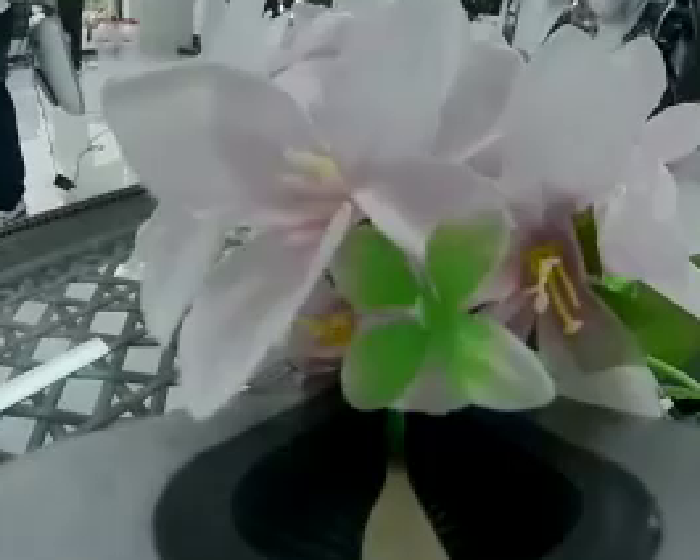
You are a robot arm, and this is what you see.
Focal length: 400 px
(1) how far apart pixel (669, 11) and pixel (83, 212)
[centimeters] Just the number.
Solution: 218.3
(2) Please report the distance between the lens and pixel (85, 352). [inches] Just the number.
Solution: 8.7
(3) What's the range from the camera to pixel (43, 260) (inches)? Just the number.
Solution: 10.6
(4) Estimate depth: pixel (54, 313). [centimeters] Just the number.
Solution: 23.8
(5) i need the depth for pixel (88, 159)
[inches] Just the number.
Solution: 73.6
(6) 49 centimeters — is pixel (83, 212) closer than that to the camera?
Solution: Yes.
